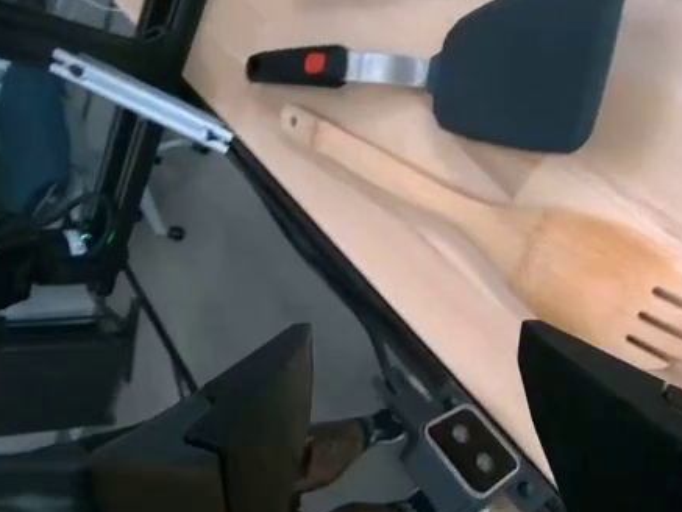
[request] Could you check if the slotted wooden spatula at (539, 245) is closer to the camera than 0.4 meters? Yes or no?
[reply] Yes.
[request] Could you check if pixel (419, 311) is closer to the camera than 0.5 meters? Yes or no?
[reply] Yes.
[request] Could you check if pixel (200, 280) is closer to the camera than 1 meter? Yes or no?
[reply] No.
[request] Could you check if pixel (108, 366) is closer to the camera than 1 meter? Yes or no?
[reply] No.
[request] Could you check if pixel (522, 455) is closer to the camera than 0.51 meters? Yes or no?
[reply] Yes.
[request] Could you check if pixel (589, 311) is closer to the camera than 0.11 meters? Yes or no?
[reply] No.
